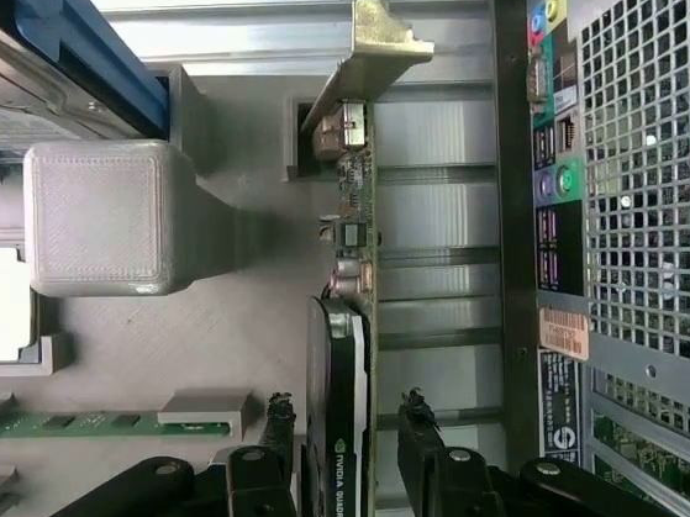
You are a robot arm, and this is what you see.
Q1. From the camera, how far is pixel 568,457?
A1. 225mm

Q2. How much further away from here is pixel 398,125 than pixel 41,82?
A2. 118mm

Q3. Is pixel 585,332 nearer to the camera than pixel 121,412, or the other way round?
A3. pixel 585,332

Q4. What depth would a depth sensor at the camera report for pixel 119,136?
A4. 172mm

Q5. How long would a straight line from pixel 398,125 to pixel 119,136 be?
A5. 126mm

